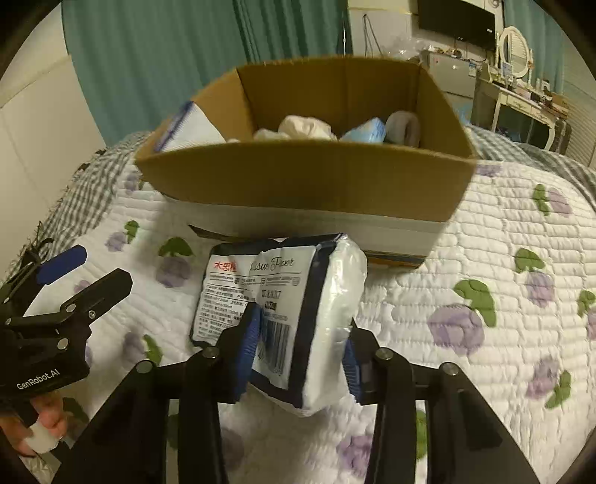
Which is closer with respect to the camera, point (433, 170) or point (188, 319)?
point (433, 170)

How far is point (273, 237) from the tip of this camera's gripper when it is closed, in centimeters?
5.7

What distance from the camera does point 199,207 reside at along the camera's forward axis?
0.152 meters

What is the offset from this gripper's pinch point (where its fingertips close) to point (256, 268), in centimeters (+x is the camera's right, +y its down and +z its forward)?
(-2.3, -2.7, -0.8)

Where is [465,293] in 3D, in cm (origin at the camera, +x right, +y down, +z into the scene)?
(12.9, 3.3, 14.1)

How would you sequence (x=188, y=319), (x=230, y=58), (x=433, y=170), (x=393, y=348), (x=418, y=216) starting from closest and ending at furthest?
1. (x=433, y=170)
2. (x=418, y=216)
3. (x=393, y=348)
4. (x=188, y=319)
5. (x=230, y=58)

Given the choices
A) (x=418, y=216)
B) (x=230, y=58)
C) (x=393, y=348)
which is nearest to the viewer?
(x=418, y=216)

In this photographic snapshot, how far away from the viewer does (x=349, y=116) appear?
0.234 meters

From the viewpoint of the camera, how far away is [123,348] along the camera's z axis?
0.587ft

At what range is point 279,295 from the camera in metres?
0.102

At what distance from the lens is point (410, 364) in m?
0.065

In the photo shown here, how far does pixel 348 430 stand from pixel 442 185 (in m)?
0.151

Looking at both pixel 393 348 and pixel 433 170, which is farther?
pixel 393 348

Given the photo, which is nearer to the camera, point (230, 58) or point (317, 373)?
point (317, 373)

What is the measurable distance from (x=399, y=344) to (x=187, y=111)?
0.231m

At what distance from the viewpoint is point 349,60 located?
175mm

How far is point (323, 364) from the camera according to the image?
0.086 meters

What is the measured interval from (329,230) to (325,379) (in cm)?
8.4

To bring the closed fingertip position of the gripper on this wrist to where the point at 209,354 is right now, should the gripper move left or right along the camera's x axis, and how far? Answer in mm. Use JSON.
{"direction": "left", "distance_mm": 32}

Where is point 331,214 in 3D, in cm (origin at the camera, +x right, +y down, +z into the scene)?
(1.9, -2.0, 12.5)

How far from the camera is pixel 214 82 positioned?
0.592ft

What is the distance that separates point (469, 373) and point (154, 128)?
1.298 meters

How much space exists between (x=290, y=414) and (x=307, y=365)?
0.078 metres

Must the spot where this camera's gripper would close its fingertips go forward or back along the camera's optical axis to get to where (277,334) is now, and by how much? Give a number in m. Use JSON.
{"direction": "back", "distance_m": 0.035}

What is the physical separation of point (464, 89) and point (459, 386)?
1849 mm

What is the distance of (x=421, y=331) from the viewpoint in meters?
0.136

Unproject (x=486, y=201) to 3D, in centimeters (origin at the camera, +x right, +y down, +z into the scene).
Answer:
(19.7, -5.0, 17.6)
